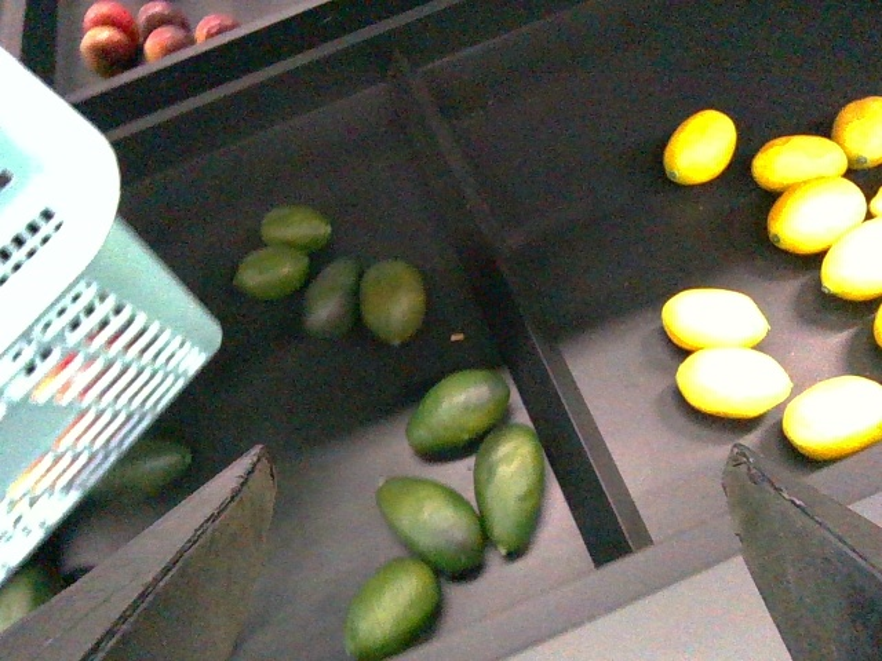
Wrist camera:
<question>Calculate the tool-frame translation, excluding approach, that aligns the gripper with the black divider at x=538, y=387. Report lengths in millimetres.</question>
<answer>76 mm right and 212 mm down</answer>
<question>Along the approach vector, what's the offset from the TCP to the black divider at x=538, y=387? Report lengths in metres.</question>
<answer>~0.322 m</answer>
